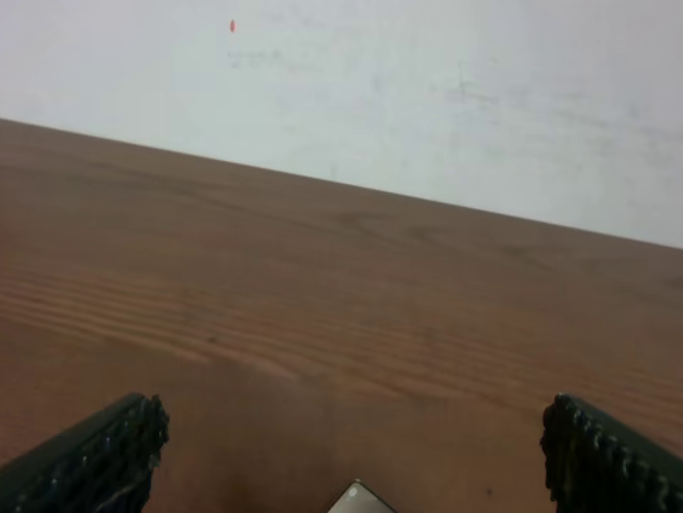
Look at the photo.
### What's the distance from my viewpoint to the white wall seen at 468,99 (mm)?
548 millimeters

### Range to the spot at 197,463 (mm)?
257 millimeters

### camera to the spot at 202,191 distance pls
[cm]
53.4 centimeters

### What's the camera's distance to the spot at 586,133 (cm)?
55.5 centimeters

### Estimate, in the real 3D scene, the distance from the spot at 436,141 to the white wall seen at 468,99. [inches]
2.5 inches

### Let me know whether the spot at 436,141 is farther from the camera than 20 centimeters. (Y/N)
Y

